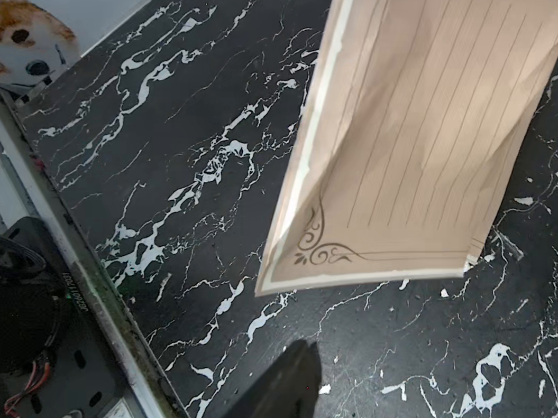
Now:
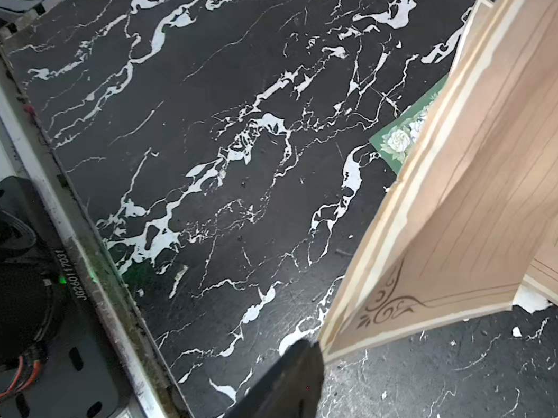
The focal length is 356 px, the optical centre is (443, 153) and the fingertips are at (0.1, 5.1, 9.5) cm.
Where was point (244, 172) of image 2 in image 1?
[215, 190]
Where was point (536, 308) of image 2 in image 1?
[459, 272]
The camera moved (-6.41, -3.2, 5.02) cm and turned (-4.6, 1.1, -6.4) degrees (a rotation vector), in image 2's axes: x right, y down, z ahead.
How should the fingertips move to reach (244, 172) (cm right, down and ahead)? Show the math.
Match in image 1: (215, 190)
Lens distortion: small
Without the rotation = (215, 190) rotated by (4.6, -1.1, 6.4) degrees = (205, 135)
Disparity in x = 205 - 244 = -39 px
Pixels from centre = 205 - 443 = -238 px
Depth = (focal length × move right - pixels from centre × move ahead) / disparity = (356 × (-6.41) - (-238) × 5.02) / (-39) = (-2281.96 - (-1194.76)) / (-39) = -1087.2 / (-39) = 27.9 cm
Right of the camera ≈ -15.7 cm
Down from the camera ≈ 1.3 cm
Offset = (right, down, depth) - fingertips = (-15.7, 1.3, 27.9) - (0.1, 5.1, 9.5) = (-15.8, -3.8, 18.4) cm
Between the fingers? no
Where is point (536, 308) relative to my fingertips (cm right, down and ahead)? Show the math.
Match in image 1: (459, 272)
Lens distortion: small
Without the rotation = (459, 272) rotated by (4.6, -1.1, 6.4) degrees = (440, 242)
Disparity in x = 440 - 536 = -96 px
Pixels from centre = 440 - 443 = -3 px
Depth = (focal length × move right - pixels from centre × move ahead) / disparity = (356 × (-6.41) - (-3) × 5.02) / (-96) = (-2281.96 - (-15.06)) / (-96) = -2266.9 / (-96) = 23.6 cm
Right of the camera ≈ 6.1 cm
Down from the camera ≈ 9.6 cm
Offset = (right, down, depth) - fingertips = (6.1, 9.6, 23.6) - (0.1, 5.1, 9.5) = (6.0, 4.5, 14.1) cm
Between the fingers? no
